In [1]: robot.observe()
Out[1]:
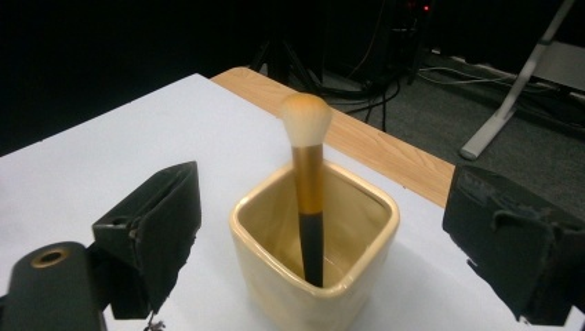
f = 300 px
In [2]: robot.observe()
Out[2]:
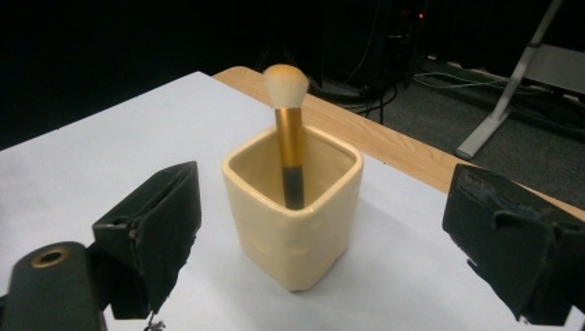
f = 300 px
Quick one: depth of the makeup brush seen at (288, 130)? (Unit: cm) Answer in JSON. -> {"value_cm": 23.2}
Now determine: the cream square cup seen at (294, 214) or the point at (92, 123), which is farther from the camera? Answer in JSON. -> {"value": "point at (92, 123)"}
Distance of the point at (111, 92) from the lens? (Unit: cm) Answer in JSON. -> {"value_cm": 102.4}
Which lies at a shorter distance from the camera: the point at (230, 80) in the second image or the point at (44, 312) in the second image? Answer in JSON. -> {"value": "point at (44, 312) in the second image"}
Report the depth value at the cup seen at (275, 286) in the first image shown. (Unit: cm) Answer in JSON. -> {"value_cm": 16.5}
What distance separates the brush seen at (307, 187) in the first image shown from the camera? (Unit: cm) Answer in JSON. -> {"value_cm": 19.6}
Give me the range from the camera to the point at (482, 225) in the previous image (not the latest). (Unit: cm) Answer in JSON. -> {"value_cm": 7.7}
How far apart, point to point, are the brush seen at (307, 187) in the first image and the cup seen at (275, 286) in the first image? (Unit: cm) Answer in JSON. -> {"value_cm": 6.4}
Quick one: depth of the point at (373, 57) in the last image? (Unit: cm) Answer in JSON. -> {"value_cm": 145.9}
